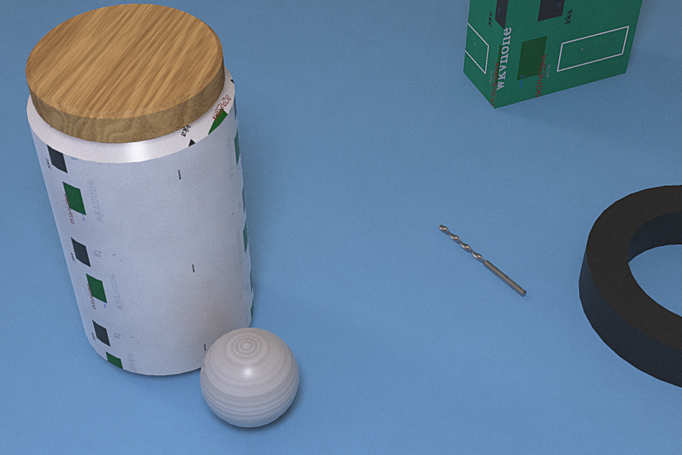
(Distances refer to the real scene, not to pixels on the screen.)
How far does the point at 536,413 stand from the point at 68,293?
0.233m

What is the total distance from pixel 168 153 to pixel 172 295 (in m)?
0.075

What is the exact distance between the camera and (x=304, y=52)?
663 millimetres

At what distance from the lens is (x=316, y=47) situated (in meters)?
0.667

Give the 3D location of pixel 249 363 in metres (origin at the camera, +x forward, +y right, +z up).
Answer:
(0.431, -0.038, -0.056)

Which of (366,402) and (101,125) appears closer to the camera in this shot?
(101,125)

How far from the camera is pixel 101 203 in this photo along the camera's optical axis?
1.305 ft

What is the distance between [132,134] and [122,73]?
0.087ft

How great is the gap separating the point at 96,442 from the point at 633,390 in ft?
0.790

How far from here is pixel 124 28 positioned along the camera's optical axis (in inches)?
16.15

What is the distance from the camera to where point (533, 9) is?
0.579 metres

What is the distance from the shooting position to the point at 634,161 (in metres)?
0.585

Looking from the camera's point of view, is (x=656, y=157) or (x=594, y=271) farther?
(x=656, y=157)

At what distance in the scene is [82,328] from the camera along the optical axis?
498 mm

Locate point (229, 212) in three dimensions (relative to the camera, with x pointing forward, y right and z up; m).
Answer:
(0.431, -0.046, 0.006)

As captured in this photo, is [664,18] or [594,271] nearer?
[594,271]

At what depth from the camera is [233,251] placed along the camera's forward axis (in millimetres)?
447
